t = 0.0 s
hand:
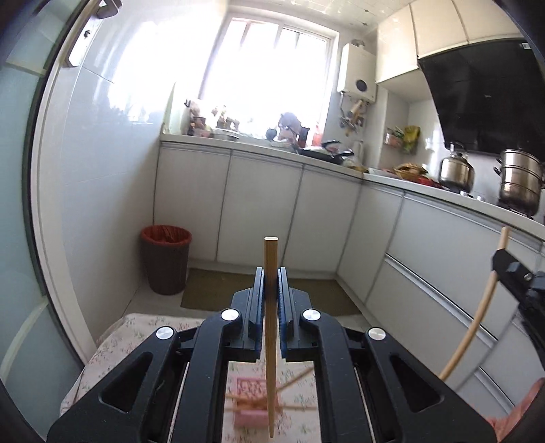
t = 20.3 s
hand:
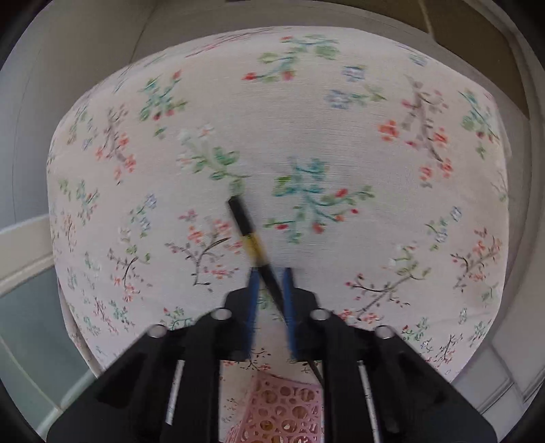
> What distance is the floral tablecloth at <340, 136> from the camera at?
0.3 feet
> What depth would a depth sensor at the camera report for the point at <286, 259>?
0.4 feet
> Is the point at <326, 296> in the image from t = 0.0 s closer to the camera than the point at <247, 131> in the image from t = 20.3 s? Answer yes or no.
no
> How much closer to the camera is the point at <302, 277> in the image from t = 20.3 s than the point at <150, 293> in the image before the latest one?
2.6 feet
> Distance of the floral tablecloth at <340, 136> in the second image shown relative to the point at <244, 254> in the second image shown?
0.3 feet
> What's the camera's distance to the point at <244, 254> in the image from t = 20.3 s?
0.4 feet
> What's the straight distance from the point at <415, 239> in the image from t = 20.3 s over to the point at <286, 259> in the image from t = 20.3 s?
0.3 feet
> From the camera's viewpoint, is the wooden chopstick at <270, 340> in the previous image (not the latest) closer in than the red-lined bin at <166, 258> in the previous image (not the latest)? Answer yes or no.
yes
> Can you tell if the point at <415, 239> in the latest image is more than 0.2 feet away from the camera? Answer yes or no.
yes
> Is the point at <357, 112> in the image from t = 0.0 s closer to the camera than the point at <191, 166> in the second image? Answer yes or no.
no
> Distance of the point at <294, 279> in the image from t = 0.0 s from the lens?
4.5 feet
